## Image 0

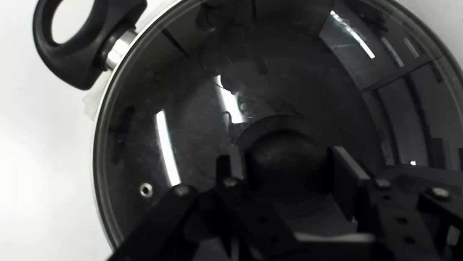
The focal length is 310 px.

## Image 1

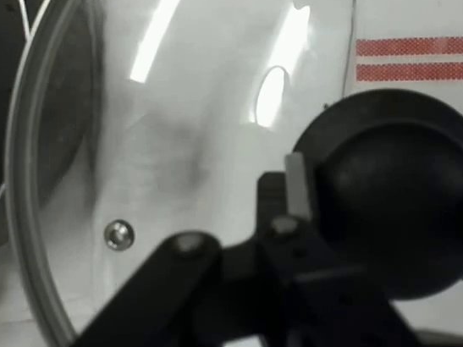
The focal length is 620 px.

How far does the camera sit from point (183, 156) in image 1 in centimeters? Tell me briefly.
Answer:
Around 38 cm.
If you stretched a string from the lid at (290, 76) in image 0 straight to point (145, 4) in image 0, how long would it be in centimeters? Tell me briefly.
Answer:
About 12 cm.
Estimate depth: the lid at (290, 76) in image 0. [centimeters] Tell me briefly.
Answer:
21 cm, roughly.
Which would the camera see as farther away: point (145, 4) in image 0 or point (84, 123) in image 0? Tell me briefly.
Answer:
Point (84, 123) in image 0 is further away.
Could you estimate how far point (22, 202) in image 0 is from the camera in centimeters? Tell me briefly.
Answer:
I'd say 32 cm.
